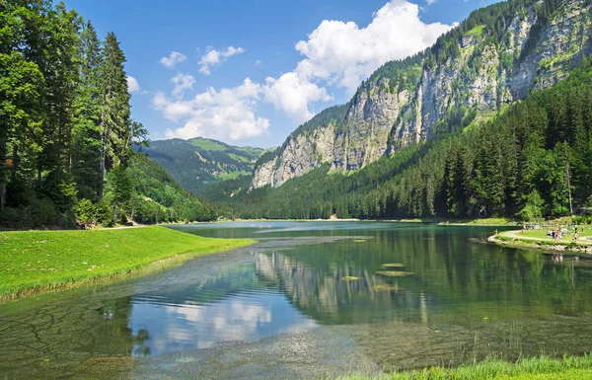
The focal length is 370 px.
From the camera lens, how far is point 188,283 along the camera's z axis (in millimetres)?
34750

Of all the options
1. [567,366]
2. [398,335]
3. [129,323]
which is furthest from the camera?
[129,323]

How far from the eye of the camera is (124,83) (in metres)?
75.1

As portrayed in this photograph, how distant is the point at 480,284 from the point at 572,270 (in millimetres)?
12279

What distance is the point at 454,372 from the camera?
41.1 ft

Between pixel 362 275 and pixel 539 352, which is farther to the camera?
pixel 362 275

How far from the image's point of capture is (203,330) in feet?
66.3

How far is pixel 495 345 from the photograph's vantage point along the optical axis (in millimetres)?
16109

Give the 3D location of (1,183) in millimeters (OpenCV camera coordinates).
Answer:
(-29081, -682, 36688)

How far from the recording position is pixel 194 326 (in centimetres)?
2098

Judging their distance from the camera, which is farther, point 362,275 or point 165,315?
point 362,275

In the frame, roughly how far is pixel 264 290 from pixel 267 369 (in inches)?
700

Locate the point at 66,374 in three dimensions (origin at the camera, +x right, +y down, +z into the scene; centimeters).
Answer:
(-848, 682, 1373)

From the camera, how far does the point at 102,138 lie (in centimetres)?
6303

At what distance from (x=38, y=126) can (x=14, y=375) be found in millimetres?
33653

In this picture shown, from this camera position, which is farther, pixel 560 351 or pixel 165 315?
pixel 165 315

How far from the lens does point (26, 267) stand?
30.5 meters

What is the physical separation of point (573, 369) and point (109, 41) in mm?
79627

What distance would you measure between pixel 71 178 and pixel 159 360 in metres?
45.1

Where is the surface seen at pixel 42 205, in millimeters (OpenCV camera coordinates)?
(-29459, 1838, 43250)

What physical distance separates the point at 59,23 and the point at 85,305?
35939 millimetres

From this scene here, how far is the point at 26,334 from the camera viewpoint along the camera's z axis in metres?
18.7

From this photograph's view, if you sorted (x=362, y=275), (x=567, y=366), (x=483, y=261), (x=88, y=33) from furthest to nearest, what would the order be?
(x=88, y=33) > (x=483, y=261) > (x=362, y=275) > (x=567, y=366)
